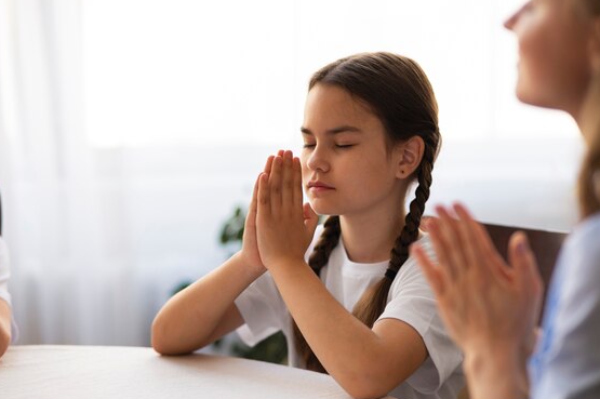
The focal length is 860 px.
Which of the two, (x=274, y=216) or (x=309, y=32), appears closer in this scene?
(x=274, y=216)

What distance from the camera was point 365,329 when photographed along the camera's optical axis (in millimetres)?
1289

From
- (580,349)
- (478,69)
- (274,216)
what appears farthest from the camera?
(478,69)

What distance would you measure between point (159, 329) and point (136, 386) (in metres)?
0.20

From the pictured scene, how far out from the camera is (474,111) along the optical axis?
116 inches

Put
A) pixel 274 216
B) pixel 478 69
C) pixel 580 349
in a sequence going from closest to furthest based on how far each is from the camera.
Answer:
pixel 580 349
pixel 274 216
pixel 478 69

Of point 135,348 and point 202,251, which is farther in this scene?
point 202,251

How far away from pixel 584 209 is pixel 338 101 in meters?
0.77

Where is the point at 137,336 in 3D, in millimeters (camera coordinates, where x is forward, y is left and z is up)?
(3108, 587, -497)

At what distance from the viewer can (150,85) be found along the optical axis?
3000 mm

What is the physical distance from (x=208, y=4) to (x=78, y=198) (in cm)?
81

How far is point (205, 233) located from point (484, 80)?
1.13m

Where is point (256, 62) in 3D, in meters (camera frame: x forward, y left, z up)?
(3.02, 0.15, 0.48)

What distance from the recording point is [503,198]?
2988mm

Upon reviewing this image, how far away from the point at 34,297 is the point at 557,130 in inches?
75.5

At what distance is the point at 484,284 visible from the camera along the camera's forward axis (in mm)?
886

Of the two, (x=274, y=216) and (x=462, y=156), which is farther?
(x=462, y=156)

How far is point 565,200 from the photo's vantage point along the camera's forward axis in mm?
2763

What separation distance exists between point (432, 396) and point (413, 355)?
0.20m

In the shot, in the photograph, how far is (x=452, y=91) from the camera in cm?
295

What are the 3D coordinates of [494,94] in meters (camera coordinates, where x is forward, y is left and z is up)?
(2.94, -0.67, 0.36)

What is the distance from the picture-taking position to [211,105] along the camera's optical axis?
9.96 feet

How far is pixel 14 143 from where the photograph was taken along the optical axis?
2.93m
